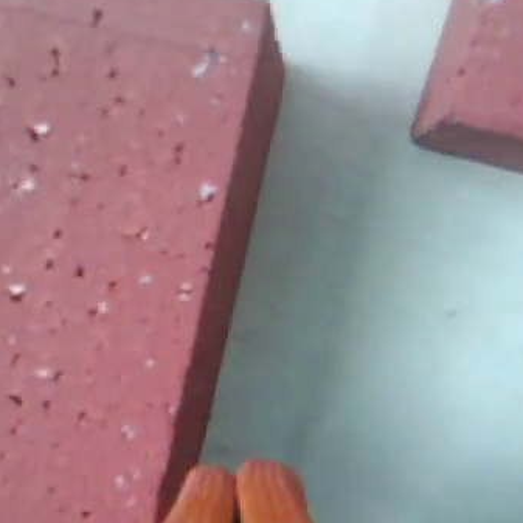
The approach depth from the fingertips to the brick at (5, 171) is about 18 mm.
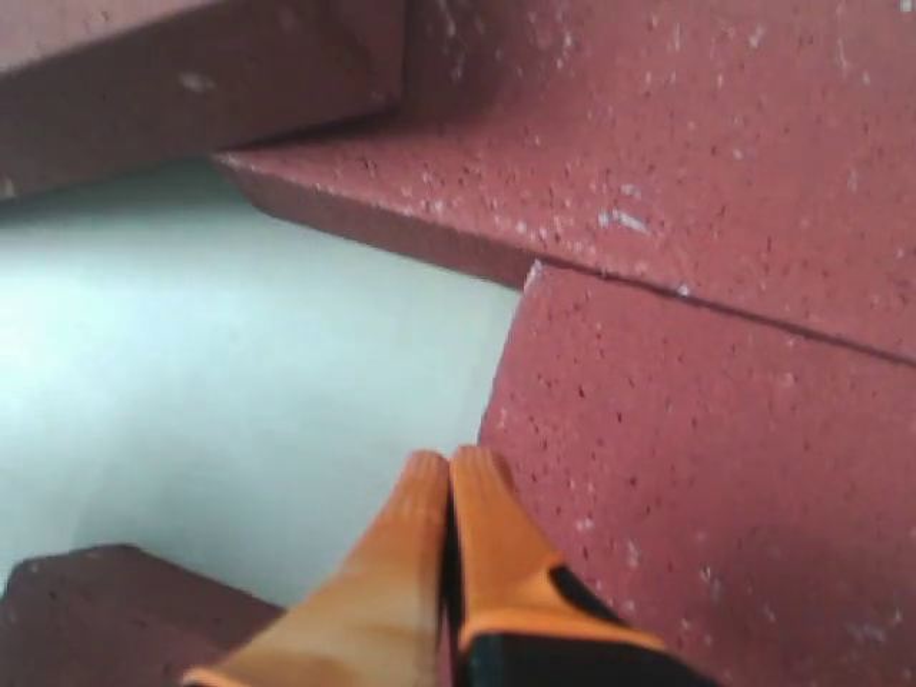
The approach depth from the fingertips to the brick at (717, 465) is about 52 mm.
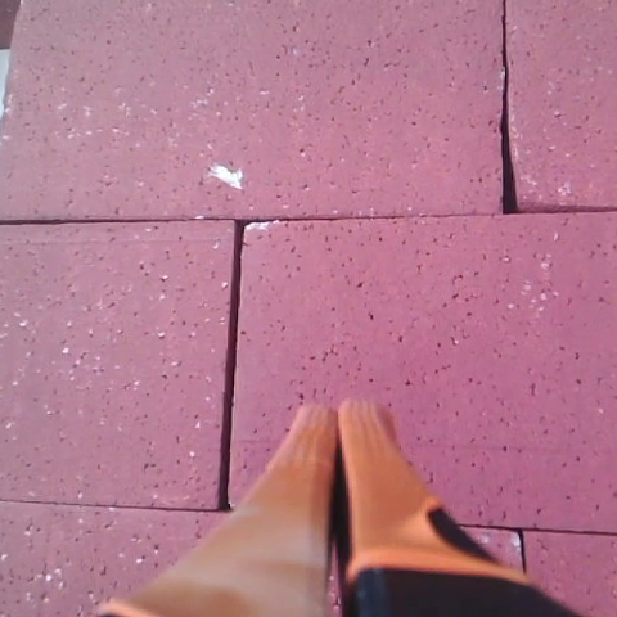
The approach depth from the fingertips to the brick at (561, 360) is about 111 mm.
